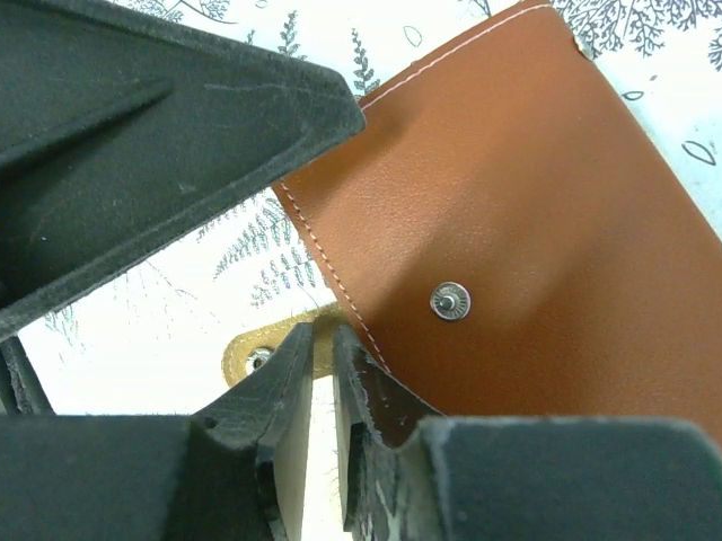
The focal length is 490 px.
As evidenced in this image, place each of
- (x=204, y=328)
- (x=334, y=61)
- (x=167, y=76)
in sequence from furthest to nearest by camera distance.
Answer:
(x=204, y=328), (x=334, y=61), (x=167, y=76)

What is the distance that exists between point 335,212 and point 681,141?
80 millimetres

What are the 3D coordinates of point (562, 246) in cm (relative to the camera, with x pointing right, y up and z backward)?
(4.4, 0.5, -11.1)

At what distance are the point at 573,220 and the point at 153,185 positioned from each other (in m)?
0.088

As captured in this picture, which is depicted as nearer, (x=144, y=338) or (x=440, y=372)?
(x=440, y=372)

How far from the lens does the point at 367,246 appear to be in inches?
4.89

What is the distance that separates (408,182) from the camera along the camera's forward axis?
12.2cm

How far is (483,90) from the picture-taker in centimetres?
11.9

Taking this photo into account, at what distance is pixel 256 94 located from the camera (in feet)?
0.289

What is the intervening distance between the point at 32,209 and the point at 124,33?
0.113ft

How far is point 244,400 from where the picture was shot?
0.279ft

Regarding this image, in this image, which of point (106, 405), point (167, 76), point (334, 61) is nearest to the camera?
point (167, 76)

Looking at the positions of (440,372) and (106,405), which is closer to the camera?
(440,372)

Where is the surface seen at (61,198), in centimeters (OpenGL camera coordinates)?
(-5.3, 1.3, -8.2)

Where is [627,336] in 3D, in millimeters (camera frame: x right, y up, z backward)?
(56, -14, -107)

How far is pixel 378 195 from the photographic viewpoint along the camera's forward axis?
12.4cm

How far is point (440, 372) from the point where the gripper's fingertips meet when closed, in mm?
44

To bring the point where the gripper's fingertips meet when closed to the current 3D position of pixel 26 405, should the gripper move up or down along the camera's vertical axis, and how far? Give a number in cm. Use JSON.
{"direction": "down", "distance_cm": 5.4}

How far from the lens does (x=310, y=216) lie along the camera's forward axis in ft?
0.422

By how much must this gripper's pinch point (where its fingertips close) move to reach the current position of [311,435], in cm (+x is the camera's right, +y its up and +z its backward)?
(-0.4, -3.4, -1.0)

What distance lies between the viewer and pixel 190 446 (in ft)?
0.118

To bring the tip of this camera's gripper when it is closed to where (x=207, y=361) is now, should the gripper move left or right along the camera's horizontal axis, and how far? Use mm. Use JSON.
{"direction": "left", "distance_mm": 48}

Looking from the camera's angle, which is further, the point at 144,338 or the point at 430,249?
the point at 144,338

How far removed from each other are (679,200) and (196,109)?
3.97 inches

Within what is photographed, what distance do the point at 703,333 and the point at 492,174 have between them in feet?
0.178

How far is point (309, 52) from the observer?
0.167m

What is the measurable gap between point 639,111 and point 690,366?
0.192 feet
